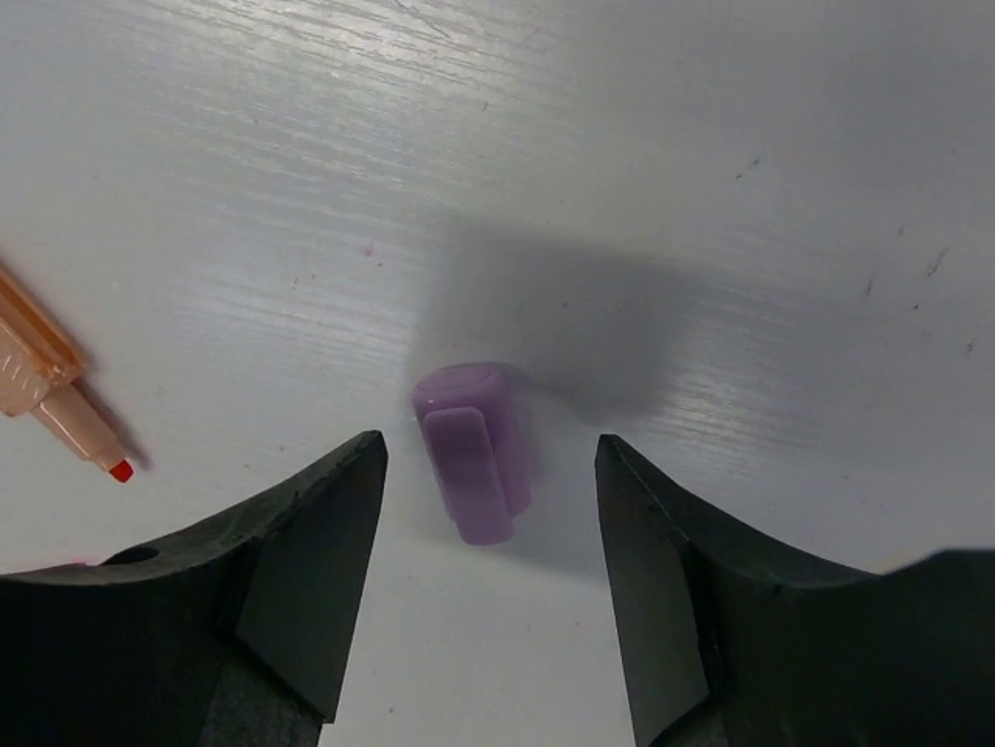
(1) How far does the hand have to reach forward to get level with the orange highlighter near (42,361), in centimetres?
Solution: ~2.1 cm
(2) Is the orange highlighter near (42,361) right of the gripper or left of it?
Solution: left
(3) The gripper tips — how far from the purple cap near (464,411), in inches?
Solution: ~0.5 in
